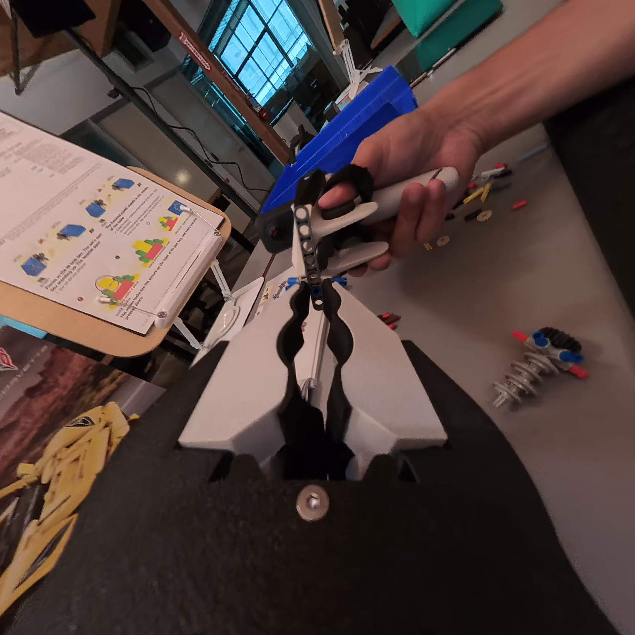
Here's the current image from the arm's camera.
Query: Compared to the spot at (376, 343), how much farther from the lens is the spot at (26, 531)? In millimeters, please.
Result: 153 millimeters
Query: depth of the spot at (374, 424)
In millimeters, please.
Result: 68 millimeters
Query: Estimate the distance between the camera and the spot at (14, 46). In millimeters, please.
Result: 2569 millimeters
